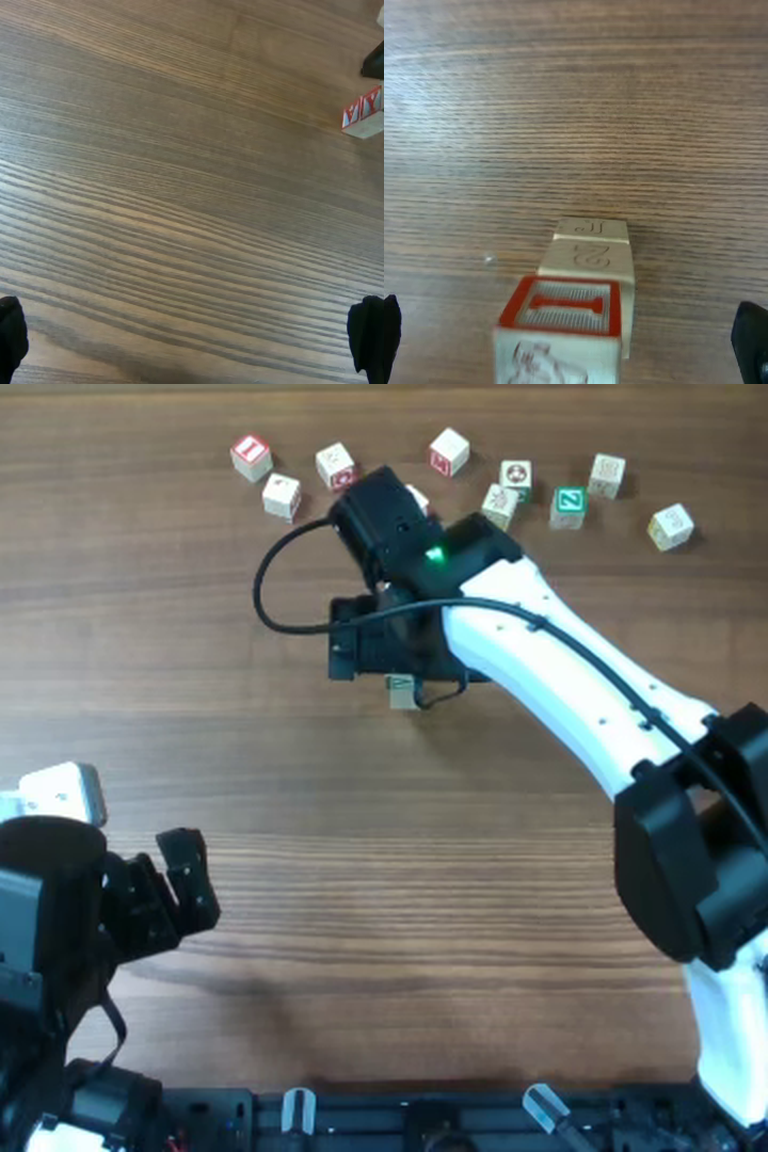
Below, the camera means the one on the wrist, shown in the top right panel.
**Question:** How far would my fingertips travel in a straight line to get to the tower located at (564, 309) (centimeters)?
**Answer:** Approximately 0.8 cm

